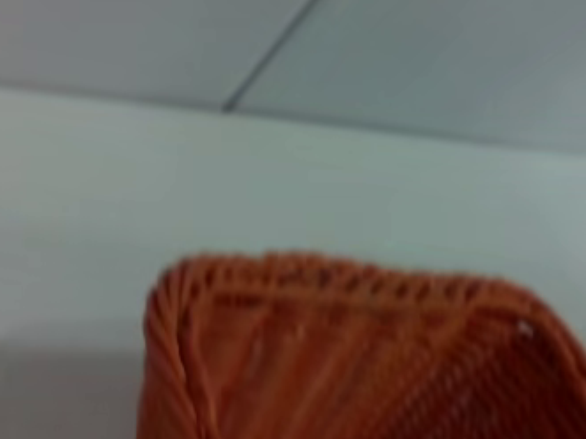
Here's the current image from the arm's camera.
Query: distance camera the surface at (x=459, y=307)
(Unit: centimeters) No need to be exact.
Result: About 40 cm.
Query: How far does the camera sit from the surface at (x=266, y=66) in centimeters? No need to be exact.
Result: About 56 cm.
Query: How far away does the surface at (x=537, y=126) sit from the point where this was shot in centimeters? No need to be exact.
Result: About 74 cm.
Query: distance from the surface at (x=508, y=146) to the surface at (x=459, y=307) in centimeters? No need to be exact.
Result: About 37 cm.
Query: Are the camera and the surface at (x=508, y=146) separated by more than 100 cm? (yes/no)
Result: No.
